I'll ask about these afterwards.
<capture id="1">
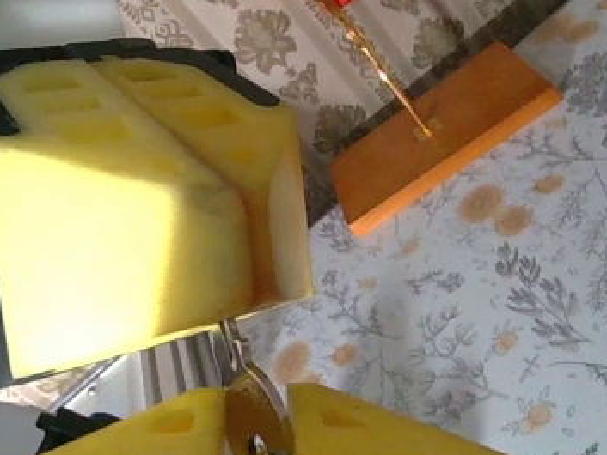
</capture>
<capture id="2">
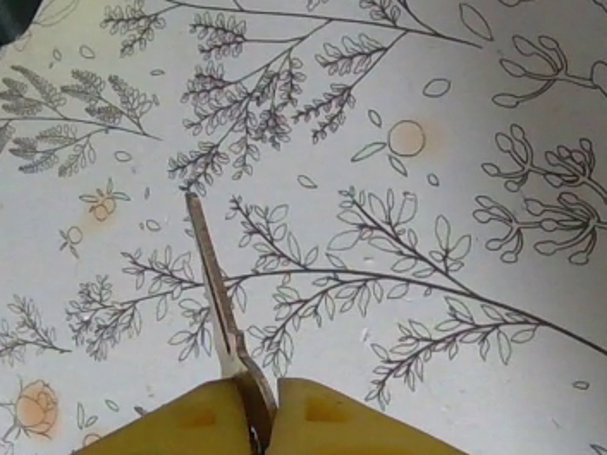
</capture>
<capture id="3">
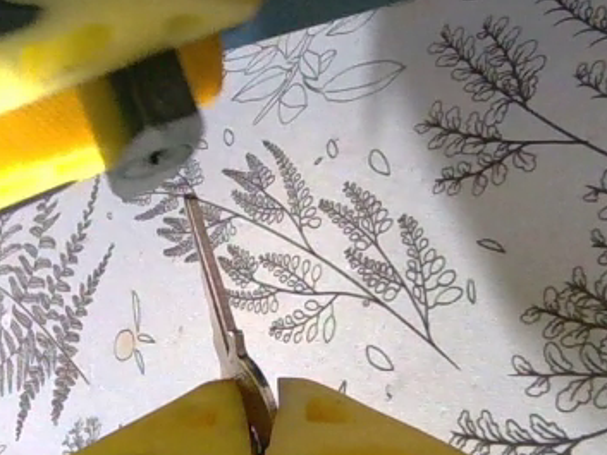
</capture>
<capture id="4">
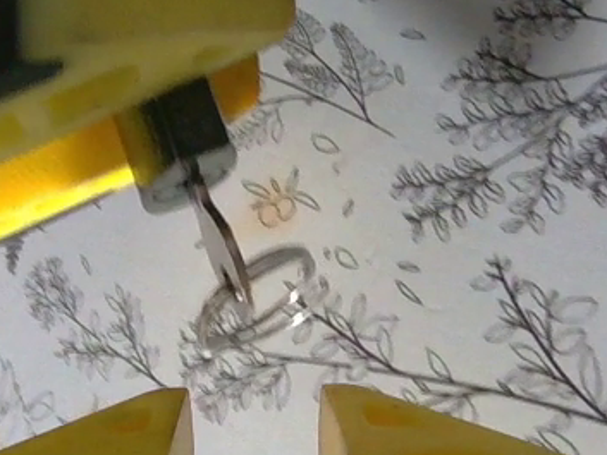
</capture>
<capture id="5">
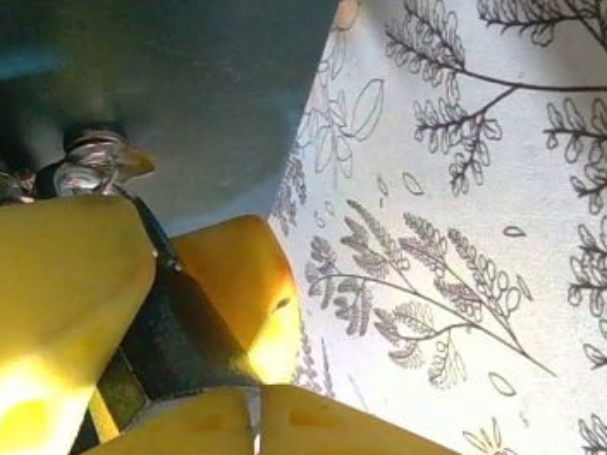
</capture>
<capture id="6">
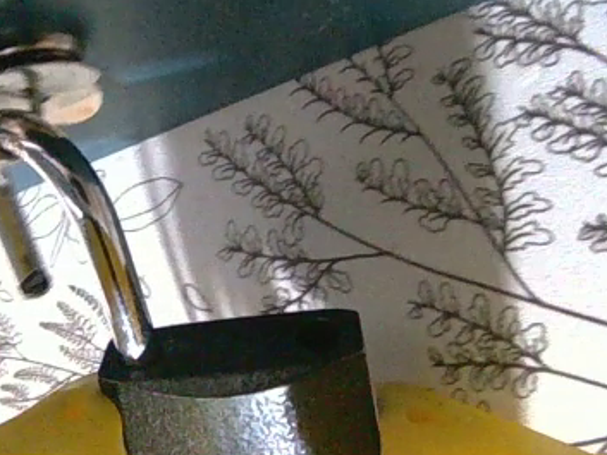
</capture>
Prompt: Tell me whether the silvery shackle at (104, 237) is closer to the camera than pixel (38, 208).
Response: Yes

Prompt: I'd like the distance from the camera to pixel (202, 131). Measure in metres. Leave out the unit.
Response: 0.115

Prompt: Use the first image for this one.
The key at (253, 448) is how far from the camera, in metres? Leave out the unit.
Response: 0.085

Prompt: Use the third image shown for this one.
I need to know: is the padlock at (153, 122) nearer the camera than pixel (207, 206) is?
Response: Yes

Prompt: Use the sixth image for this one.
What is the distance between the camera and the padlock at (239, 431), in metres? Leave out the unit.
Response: 0.081

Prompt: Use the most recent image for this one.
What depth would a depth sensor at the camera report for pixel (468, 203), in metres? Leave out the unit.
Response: 0.093

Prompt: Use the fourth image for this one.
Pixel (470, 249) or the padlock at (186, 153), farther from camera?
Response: pixel (470, 249)

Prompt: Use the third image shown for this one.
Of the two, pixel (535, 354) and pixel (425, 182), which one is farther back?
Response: pixel (425, 182)

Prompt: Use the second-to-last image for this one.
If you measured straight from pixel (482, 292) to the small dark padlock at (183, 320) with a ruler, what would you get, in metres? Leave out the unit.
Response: 0.047

